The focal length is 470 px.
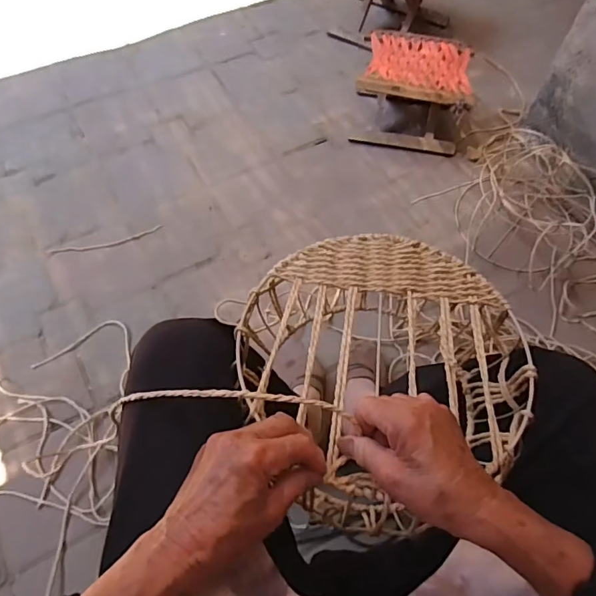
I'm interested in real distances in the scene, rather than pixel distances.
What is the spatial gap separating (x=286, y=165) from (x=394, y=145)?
0.980 ft

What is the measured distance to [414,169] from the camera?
4.079 ft

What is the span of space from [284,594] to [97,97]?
4.442 ft

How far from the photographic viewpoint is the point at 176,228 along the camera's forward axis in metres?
1.116

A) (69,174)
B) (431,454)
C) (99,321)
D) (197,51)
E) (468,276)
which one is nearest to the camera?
(431,454)

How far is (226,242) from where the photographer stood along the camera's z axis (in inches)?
43.65

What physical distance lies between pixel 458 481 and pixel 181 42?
1.567 m

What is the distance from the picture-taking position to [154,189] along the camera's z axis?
1.183 meters

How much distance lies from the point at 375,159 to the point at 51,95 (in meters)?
0.893

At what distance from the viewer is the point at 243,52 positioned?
147.1 cm

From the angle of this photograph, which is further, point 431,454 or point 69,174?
point 69,174

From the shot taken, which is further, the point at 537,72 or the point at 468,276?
the point at 537,72

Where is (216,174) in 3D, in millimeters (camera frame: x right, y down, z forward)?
(-208, -316, 1221)

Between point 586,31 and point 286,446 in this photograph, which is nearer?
point 286,446

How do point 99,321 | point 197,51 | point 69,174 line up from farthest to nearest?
point 197,51
point 69,174
point 99,321

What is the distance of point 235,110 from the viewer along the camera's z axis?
4.444 feet

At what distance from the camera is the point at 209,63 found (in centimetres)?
144.6

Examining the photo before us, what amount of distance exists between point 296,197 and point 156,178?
0.357 m

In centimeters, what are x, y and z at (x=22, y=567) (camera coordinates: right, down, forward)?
(-44.5, 43.7, 76.5)

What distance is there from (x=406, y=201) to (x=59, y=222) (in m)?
0.838

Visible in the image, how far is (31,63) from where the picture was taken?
143.5cm

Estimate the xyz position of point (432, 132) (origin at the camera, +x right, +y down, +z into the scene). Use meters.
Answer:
(0.361, -0.442, 1.260)

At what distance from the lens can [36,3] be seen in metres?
1.587
